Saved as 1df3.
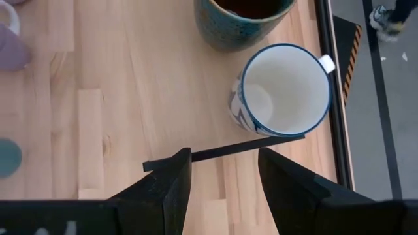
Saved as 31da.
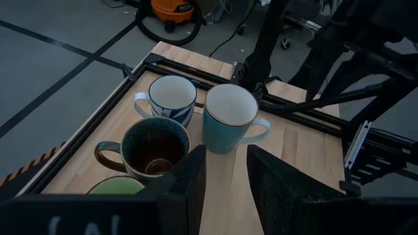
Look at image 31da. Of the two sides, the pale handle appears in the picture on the left.
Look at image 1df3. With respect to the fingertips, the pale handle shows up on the right side of the frame.
